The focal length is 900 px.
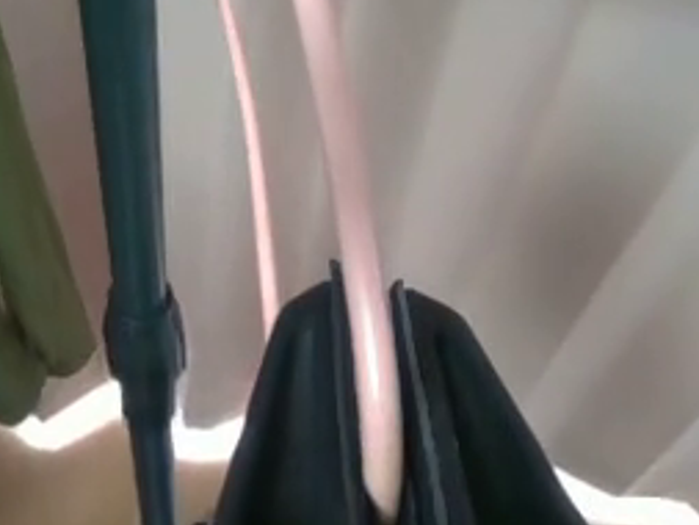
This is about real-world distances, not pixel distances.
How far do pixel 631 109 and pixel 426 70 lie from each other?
14.8cm

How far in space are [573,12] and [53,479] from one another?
77.8 cm

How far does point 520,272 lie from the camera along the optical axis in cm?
82.3

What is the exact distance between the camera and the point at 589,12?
57.5cm

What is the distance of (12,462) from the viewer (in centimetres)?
102.5

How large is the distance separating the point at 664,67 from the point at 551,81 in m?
0.072

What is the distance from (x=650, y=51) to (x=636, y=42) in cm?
1.2

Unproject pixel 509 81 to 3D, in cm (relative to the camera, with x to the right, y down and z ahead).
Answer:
(10.8, -11.9, 62.4)

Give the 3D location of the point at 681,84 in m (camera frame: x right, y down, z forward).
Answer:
(0.223, -0.117, 0.629)

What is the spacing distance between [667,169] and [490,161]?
13.5 cm

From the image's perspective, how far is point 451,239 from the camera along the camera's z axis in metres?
0.780

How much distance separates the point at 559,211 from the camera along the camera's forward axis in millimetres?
746

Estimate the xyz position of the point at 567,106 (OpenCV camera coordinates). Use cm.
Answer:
(15.2, -10.6, 64.6)

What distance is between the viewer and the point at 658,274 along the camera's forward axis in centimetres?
83.0

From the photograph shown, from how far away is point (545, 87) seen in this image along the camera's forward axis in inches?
24.80

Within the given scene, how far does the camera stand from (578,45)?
0.599 meters

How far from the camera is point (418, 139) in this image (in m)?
0.672
